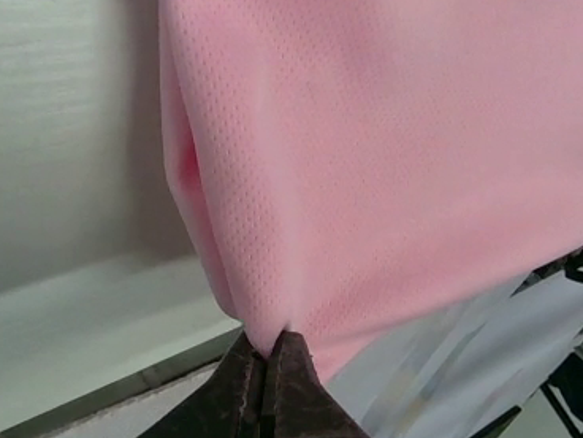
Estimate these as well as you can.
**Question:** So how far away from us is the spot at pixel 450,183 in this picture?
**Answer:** 18.3 centimeters.

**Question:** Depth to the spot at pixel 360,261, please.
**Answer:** 16.7 centimeters.

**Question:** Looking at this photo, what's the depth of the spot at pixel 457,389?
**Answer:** 56.8 centimeters.

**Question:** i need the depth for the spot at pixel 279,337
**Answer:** 13.5 centimeters.

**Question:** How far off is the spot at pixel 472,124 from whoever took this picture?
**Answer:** 17.7 centimeters.

